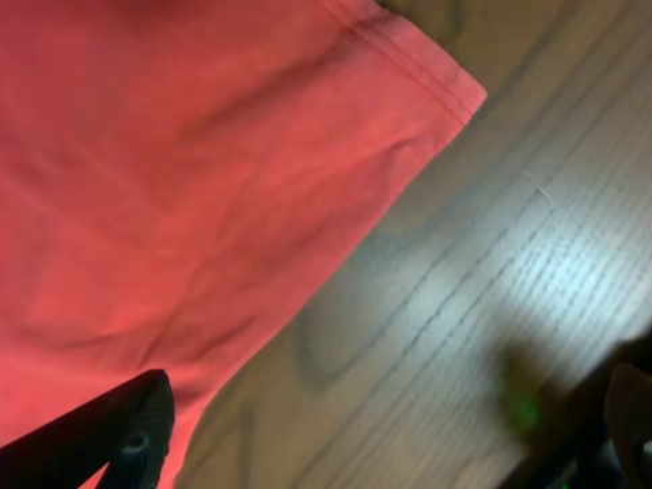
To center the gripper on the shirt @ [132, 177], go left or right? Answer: left
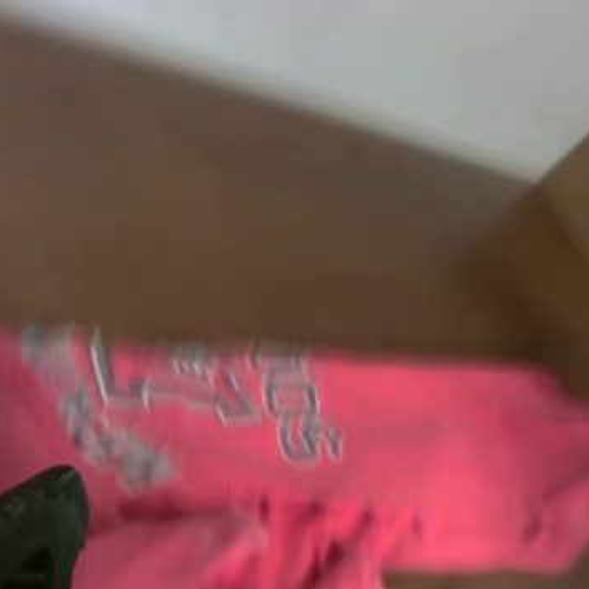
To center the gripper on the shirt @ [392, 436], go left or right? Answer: right
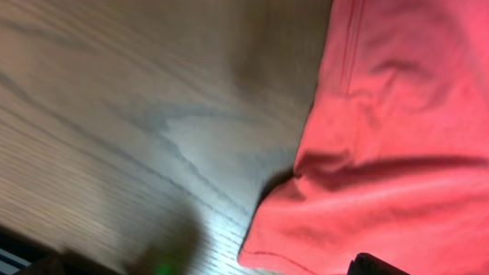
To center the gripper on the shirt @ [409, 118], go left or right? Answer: right
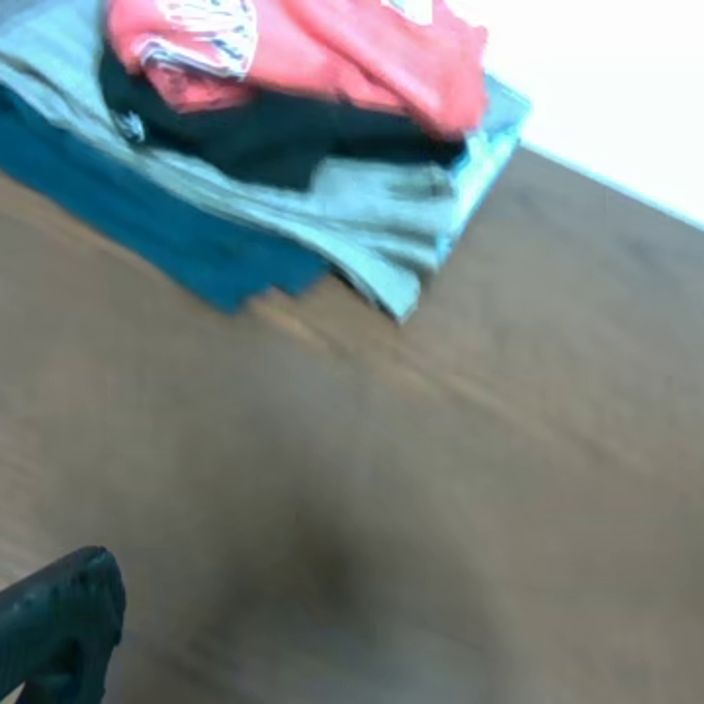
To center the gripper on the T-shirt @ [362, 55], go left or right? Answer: left
